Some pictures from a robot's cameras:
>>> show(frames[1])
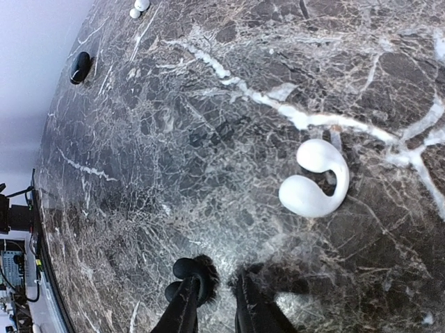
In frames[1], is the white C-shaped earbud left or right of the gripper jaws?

Right.

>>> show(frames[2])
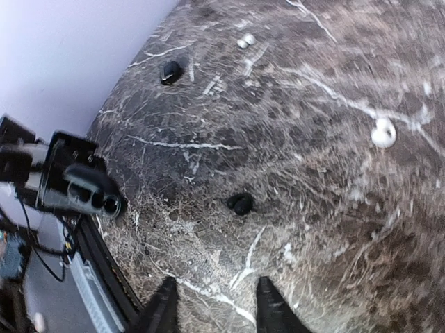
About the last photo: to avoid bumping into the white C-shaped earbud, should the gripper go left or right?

Left.

